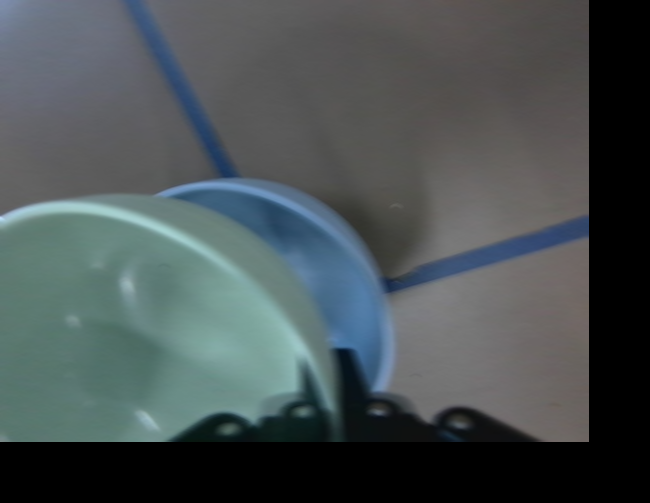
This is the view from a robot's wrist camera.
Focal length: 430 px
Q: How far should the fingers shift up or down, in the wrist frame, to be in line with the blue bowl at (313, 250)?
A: up 3.7 centimetres
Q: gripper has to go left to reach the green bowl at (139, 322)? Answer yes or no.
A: yes
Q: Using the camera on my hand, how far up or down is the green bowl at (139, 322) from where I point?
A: up 1.4 centimetres
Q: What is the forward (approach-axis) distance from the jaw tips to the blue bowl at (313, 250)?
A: 5.8 centimetres
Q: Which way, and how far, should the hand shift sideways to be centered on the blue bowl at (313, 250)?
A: left 0.4 centimetres
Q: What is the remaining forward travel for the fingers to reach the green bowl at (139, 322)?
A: 1.6 centimetres
